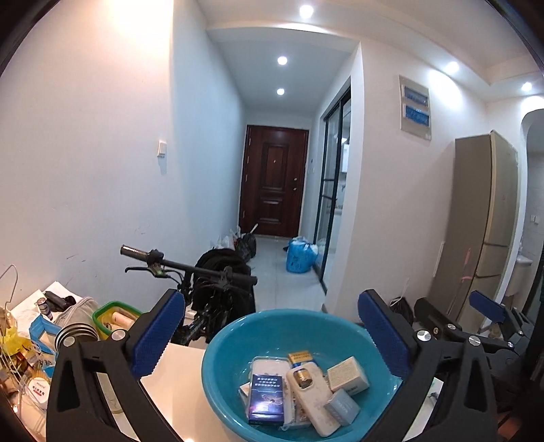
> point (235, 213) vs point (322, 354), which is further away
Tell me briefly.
Point (235, 213) is further.
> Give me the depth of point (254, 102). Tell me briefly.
Roughly 10.2 ft from the viewpoint.
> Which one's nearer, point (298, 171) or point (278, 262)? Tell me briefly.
Looks like point (278, 262).
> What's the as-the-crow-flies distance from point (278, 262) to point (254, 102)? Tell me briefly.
~8.8 ft
